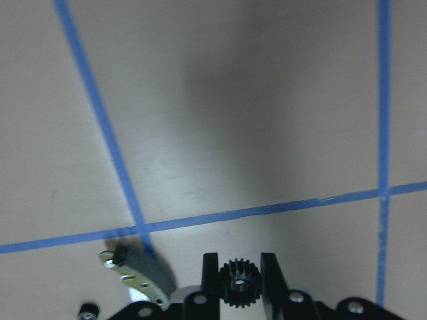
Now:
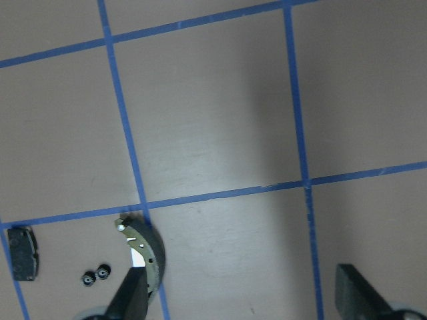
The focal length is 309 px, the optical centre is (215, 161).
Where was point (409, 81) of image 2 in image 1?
out of view
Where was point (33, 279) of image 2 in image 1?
out of view
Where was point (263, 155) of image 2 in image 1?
[328, 155]
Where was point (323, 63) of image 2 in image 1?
out of view
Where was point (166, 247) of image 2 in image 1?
[176, 279]
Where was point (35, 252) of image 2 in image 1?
out of view
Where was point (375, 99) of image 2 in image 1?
out of view
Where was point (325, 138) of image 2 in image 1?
[425, 129]
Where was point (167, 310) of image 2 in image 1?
out of view
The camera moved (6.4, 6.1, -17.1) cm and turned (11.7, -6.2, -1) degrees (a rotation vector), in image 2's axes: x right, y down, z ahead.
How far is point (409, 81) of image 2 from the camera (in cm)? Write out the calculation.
Same point in image 1: out of view, so can't triangulate
Depth by eye ≈ 40.1 cm
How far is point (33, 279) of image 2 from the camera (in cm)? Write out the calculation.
Same point in image 1: out of view, so can't triangulate
Depth by eye ≈ 49.3 cm
